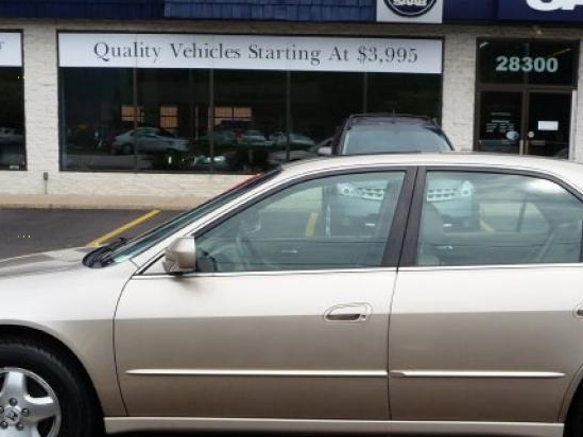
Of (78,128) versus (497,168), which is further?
(78,128)

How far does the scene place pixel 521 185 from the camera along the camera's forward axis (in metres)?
4.70

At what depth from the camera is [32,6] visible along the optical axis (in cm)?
1946

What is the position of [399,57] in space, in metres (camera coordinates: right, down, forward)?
(2.14, -3.16, 19.58)

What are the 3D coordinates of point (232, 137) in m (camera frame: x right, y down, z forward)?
(-1.19, -1.63, 20.19)

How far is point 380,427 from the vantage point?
14.9 feet

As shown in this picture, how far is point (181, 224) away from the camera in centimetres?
484

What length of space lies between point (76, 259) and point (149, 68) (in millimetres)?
15267

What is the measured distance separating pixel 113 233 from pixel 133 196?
213 inches

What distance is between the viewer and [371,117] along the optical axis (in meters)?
13.6

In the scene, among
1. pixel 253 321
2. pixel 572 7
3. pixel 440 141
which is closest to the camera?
pixel 253 321

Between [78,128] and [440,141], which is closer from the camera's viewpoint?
[440,141]

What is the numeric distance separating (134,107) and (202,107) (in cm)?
137

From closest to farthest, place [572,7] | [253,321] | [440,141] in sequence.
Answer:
[253,321] → [440,141] → [572,7]

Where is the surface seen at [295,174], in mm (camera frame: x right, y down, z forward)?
(22, -211, 4795)

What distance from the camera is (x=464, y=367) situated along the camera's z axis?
4.40 metres

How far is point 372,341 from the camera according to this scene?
14.5 feet

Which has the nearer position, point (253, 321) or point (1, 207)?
point (253, 321)

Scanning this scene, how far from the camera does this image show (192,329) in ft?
14.8

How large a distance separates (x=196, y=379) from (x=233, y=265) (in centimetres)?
55

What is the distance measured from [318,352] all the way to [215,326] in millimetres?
483

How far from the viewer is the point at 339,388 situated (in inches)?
176

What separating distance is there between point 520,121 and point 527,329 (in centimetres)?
1602
